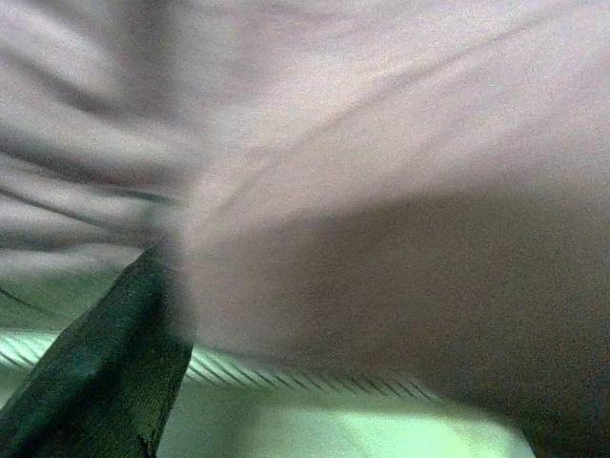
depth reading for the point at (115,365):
0.06 metres.
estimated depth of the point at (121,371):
0.06 metres.
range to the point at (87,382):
0.06 metres.
